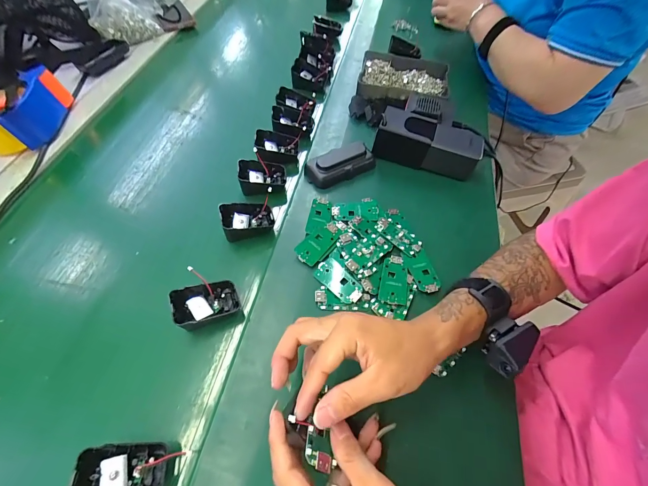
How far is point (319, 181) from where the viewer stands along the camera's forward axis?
0.46 m

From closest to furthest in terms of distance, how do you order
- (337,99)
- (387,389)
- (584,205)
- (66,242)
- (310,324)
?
(387,389) → (310,324) → (584,205) → (66,242) → (337,99)

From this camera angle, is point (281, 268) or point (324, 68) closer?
point (281, 268)

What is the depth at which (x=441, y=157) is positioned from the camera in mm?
470

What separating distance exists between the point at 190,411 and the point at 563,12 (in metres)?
0.77

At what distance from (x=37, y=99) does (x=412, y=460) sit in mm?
728

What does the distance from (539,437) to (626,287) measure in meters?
0.19

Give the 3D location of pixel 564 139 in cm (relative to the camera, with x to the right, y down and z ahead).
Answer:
(52.0, -22.4, 67.6)

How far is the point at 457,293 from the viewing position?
311mm

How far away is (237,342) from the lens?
0.35 metres

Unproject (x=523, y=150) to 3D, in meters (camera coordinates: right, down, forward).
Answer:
(0.441, -0.204, 0.692)

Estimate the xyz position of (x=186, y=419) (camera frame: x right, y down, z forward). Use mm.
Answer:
(-136, 175, 311)

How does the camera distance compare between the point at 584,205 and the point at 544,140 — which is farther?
the point at 544,140

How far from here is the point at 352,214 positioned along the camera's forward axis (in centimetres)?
43.8

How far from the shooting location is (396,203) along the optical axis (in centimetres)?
49.3

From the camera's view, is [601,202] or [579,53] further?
[579,53]

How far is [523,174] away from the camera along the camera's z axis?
0.74 m

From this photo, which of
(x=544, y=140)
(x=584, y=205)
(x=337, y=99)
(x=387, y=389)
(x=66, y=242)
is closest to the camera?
(x=387, y=389)

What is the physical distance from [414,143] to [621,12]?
36.3cm

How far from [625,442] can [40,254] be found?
2.472 feet

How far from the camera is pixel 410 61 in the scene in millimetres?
607

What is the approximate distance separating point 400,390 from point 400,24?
0.82 metres

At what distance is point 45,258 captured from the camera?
488mm
